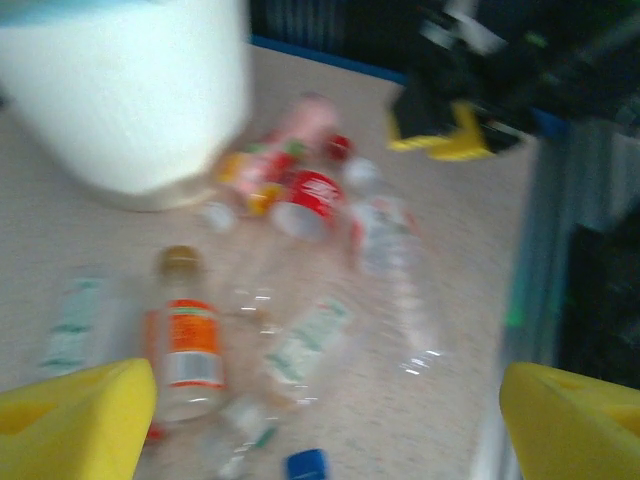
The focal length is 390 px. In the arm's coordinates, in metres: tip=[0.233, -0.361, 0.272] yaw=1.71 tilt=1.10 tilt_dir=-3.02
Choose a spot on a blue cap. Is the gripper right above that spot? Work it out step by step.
Blue cap: pixel (305, 463)
Going straight down, the gripper lands at: (316, 472)
Error right in the image ≈ -0.008 m
Error up in the image ≈ 0.006 m
Image right, in the arm's axes = (cos(yaw), sin(yaw)) = (cos(1.71), sin(1.71)) = (-0.139, 0.990)
Image up, in the arm's axes = (-sin(yaw), cos(yaw)) = (-0.990, -0.139)
Move = error right * image right + error up * image up = -0.008 * (-0.139, 0.990) + 0.006 * (-0.990, -0.139) = (-0.005, -0.009) m
New position = tip + move = (0.233, -0.361) + (-0.005, -0.009) = (0.228, -0.370) m
Distance to move = sqrt((-0.005)^2 + (-0.009)^2) = 0.010 m
Lined up (within 0.02 m)? 0.010 < 0.02, so yes
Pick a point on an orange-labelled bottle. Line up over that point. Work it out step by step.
Orange-labelled bottle: pixel (185, 345)
Going straight down, the gripper lands at: (316, 472)
Error right in the image ≈ -0.101 m
Error up in the image ≈ 0.080 m
Image right, in the arm's axes = (cos(yaw), sin(yaw)) = (cos(1.71), sin(1.71)) = (-0.139, 0.990)
Image up, in the arm's axes = (-sin(yaw), cos(yaw)) = (-0.990, -0.139)
Move = error right * image right + error up * image up = -0.101 * (-0.139, 0.990) + 0.080 * (-0.990, -0.139) = (-0.065, -0.111) m
New position = tip + move = (0.233, -0.361) + (-0.065, -0.111) = (0.168, -0.472) m
Distance to move = sqrt((-0.065)^2 + (-0.111)^2) = 0.129 m
Lined up before moving (within 0.02 m)? 0.129 >= 0.02, so no
